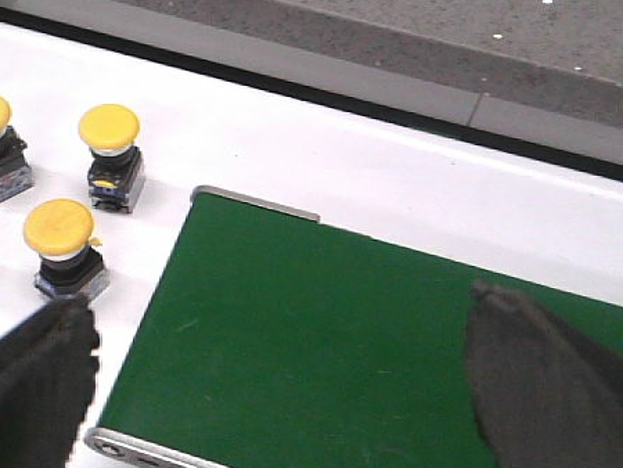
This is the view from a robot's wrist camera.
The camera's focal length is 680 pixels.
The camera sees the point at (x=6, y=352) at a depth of 9.0 centimetres.
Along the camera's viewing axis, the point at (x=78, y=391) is 10.7 centimetres out.
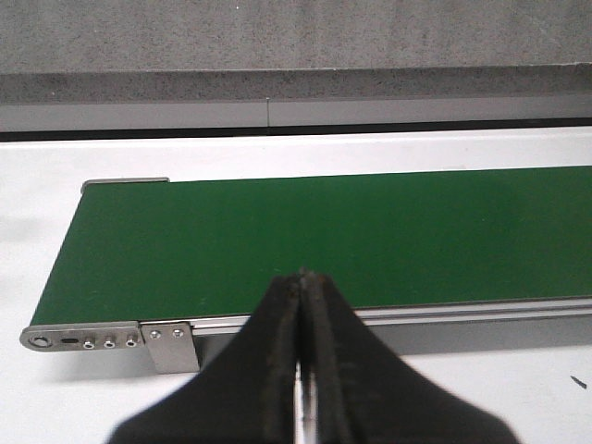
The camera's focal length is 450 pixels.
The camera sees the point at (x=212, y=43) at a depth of 57.7 centimetres.
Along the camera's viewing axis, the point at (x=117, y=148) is 57.4 centimetres out.
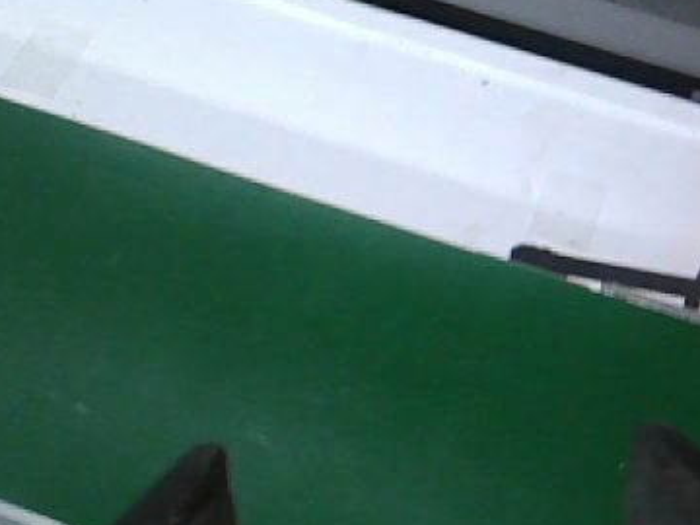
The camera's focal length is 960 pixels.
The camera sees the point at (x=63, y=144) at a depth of 39.6 centimetres.
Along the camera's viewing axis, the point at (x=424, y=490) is 32.4 centimetres out.
